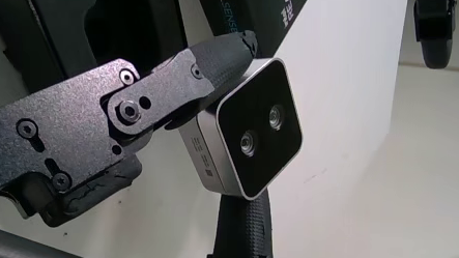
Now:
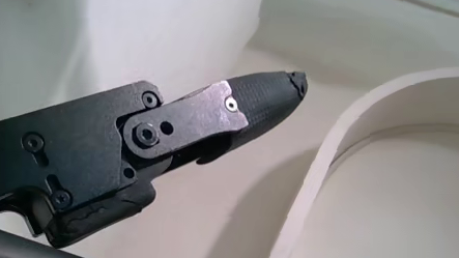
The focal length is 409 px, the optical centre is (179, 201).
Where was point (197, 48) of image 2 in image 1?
[326, 152]
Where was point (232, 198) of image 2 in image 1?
out of view
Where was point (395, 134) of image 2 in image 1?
out of view
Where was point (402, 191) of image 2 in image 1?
out of view
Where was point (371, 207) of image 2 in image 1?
out of view
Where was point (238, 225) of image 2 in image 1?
out of view
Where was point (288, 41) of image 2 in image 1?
[421, 138]
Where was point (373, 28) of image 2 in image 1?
out of view
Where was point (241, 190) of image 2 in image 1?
out of view
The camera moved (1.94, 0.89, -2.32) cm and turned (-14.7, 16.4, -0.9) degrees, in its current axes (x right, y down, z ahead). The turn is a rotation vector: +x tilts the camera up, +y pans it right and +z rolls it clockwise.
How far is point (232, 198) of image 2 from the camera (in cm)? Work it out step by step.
Same point in image 1: out of view, so can't triangulate
Depth ≈ 104.3 cm
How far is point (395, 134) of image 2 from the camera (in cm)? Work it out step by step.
Same point in image 1: out of view, so can't triangulate
Depth ≈ 116.2 cm
